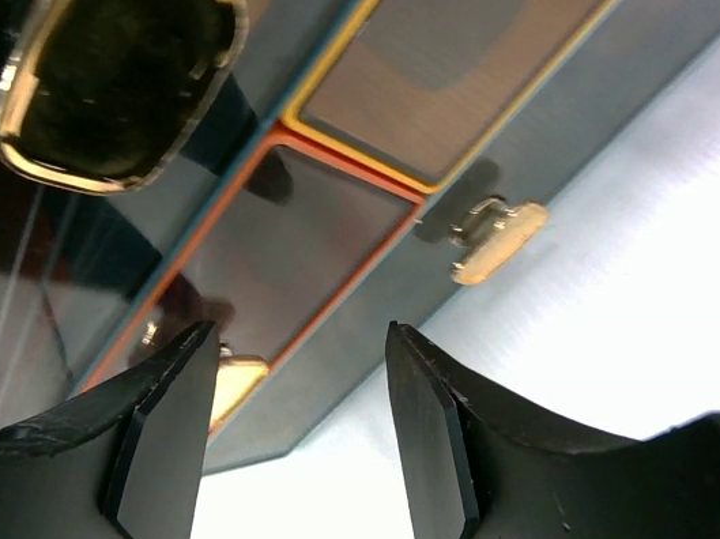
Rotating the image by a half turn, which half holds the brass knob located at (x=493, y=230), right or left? Left
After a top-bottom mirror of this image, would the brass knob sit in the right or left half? Right
